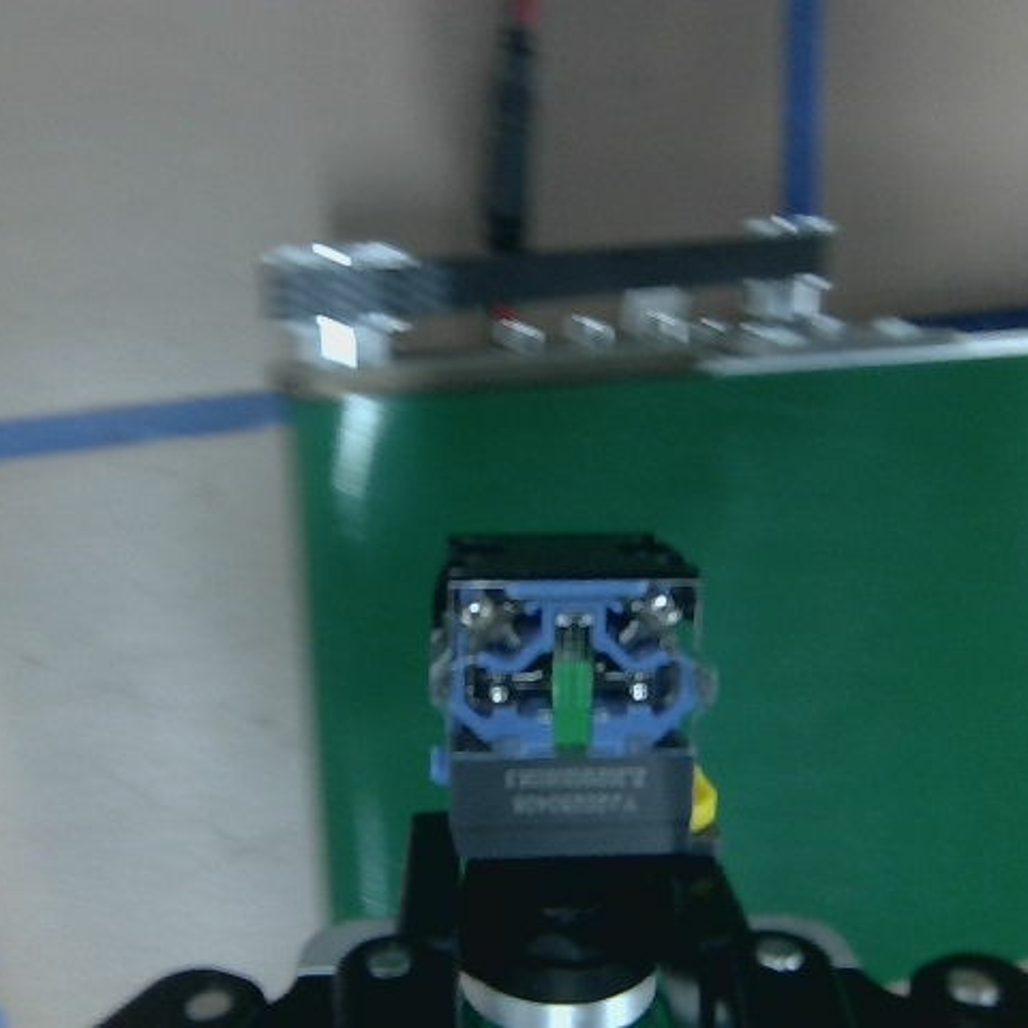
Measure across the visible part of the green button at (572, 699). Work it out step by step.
Physical span ≈ 1.3 cm
Opposite edges: (572, 658), (572, 748)
Span in pixels = 748 - 658 = 90 px
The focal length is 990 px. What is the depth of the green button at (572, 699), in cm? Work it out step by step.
Depth = focal length · physical span / span in pixels = 990 · 1.3 / 90 = 14.3 cm
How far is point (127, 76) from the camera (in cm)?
22.3
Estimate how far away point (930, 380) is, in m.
0.220
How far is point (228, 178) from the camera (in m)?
0.232
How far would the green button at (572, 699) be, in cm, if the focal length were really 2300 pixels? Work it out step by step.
Depth = focal length · physical span / span in pixels = 2300 · 1.3 / 90 = 33.2 cm
